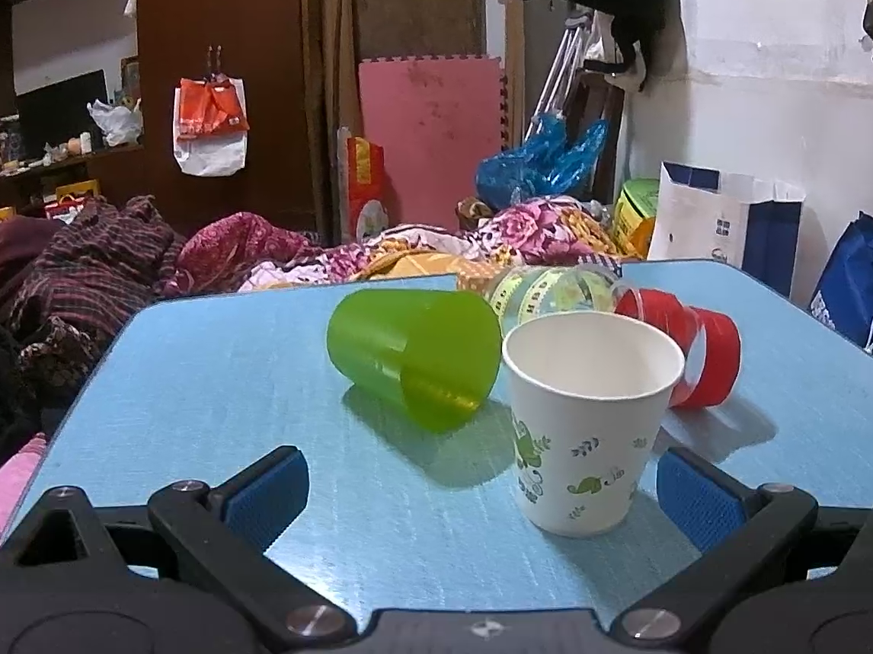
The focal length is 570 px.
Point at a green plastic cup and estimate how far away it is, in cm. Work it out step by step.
Position in the image: (416, 358)
Endpoints: (410, 422), (415, 289)
Apparent size = √((415 − 410)² + (422 − 289)²) = 133 px
Physical size ≈ 6.9 cm
Distance = focal length × physical size / apparent size = 570 × 6.9 / 133 = 29.6 cm
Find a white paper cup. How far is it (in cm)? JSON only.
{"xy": [583, 422], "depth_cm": 20.1}
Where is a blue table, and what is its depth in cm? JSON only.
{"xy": [215, 393], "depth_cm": 33.3}
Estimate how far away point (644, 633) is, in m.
0.06
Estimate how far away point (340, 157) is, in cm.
249.8
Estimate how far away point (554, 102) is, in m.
1.89
